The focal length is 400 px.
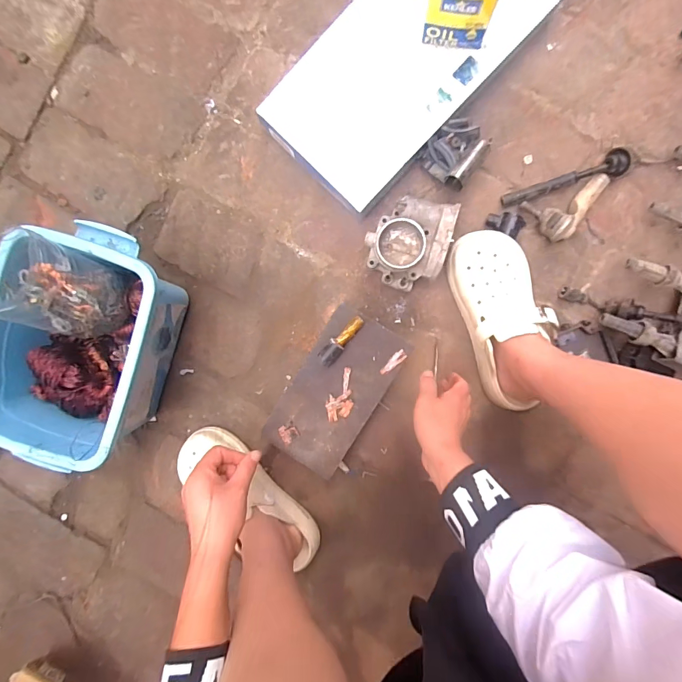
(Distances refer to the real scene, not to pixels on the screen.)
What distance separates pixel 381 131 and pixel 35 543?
82.8 centimetres

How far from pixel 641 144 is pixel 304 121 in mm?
474

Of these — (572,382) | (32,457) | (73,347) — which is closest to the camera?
(572,382)

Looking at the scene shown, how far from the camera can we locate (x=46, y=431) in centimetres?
51.9

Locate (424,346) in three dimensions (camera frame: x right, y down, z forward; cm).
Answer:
(12.6, 0.9, 60.6)

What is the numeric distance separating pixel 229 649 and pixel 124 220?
22.37 inches

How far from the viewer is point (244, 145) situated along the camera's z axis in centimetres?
59.7

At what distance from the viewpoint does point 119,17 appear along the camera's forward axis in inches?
23.37

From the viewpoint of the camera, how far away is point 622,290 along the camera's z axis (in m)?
0.58

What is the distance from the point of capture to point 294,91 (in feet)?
1.82

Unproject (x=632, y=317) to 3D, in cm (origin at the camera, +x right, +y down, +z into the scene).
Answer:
(39.7, -3.2, 54.7)

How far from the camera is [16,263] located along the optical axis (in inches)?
18.43

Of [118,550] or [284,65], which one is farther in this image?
[118,550]

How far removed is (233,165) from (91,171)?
0.22 m

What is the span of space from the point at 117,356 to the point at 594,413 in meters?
0.57

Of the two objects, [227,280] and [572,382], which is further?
[227,280]

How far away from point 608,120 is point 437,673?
0.69 meters

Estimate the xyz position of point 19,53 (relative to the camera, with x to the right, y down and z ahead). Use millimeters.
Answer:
(-481, -430, 601)

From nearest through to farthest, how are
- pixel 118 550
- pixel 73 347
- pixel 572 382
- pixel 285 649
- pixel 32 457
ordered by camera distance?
pixel 285 649 < pixel 572 382 < pixel 32 457 < pixel 73 347 < pixel 118 550

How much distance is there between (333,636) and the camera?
642mm

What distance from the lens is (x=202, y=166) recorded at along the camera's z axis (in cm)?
60.6

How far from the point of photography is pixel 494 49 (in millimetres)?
527

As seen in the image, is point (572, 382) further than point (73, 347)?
No
